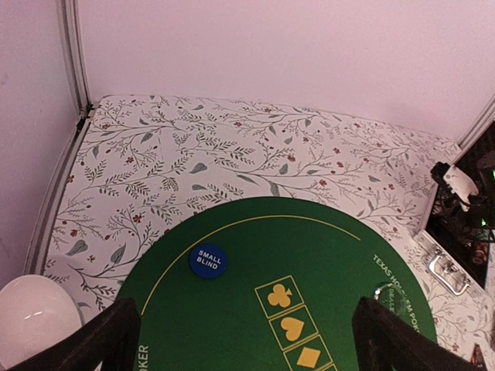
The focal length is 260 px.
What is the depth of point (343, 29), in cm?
45.3
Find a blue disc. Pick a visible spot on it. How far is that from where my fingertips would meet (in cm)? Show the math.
Where the fingertips would meet: pixel (246, 315), depth ~ 9.4 cm
Blue disc: pixel (209, 262), depth ~ 32.6 cm
Ahead = object depth - fingertip depth = 32.6 - 9.4 = 23.2 cm
Right of the fingertips ~ -4.7 cm
Down from the fingertips ~ 5.1 cm
Distance = sqrt(ahead**2 + right**2 + down**2) = sqrt(23.2**2 + (-4.7)**2 + 5.1**2) = 24.2 cm
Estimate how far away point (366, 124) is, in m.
0.628
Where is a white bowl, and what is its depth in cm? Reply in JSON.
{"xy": [39, 313], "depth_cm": 20.9}
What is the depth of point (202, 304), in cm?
29.3
